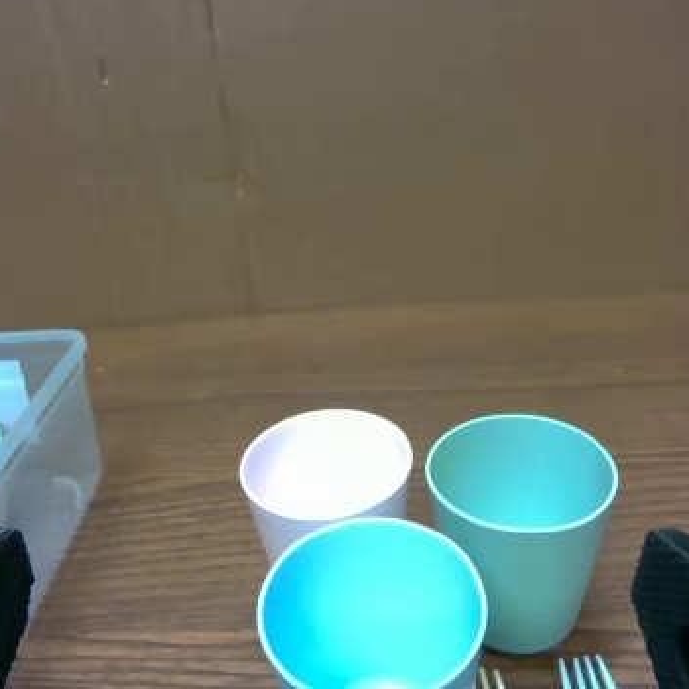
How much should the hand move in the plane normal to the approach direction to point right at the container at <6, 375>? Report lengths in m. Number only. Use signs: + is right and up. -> [-0.20, -0.12]
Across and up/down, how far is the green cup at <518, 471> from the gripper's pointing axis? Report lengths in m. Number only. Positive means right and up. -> [0.09, -0.12]
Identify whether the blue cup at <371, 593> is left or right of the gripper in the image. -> right
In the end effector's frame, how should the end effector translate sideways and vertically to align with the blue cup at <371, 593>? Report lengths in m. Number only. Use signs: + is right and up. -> [0.02, -0.13]
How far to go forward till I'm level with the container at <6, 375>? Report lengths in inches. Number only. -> 11
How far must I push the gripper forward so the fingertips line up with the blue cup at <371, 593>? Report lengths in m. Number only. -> 0.12
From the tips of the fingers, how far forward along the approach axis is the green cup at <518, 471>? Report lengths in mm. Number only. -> 179
